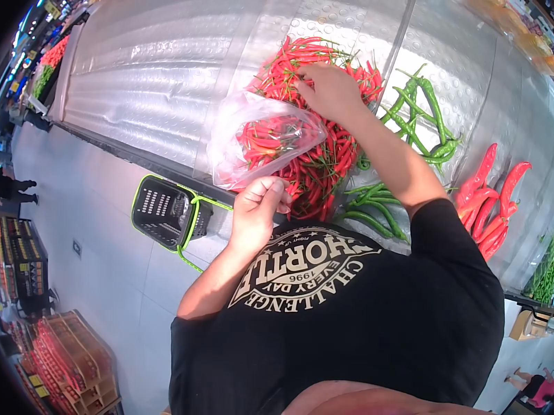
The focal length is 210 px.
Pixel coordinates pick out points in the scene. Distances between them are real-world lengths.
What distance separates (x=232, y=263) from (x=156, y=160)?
1.865 ft

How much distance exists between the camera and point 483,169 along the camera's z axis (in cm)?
35.0

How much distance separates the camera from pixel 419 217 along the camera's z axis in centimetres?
29.7

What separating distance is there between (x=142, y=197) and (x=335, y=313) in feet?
4.600

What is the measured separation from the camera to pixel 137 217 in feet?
3.914

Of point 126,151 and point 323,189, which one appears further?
point 126,151

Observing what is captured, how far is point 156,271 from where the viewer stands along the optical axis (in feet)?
4.792

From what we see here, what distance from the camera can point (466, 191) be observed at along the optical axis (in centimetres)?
38.3

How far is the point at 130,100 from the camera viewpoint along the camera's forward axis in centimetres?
62.1

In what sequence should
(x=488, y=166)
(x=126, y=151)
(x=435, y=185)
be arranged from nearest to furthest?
(x=435, y=185) < (x=488, y=166) < (x=126, y=151)

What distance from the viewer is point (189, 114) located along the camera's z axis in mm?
588

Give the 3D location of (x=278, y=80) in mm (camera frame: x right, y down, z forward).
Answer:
(-2, -310, 455)

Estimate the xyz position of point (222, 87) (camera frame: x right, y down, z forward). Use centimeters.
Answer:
(-16.0, -33.9, 52.1)

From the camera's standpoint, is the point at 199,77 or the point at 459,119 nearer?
the point at 459,119

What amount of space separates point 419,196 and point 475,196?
0.944 feet

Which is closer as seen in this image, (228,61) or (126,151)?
(228,61)

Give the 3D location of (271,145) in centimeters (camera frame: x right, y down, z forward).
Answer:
(-1.4, -13.9, 46.7)

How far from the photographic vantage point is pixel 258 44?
1.472ft

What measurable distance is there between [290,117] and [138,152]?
2.062 feet

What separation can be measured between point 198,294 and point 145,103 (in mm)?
703

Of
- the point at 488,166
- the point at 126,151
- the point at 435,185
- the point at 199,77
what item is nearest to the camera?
the point at 435,185

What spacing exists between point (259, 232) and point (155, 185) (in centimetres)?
128.9

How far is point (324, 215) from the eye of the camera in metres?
0.539
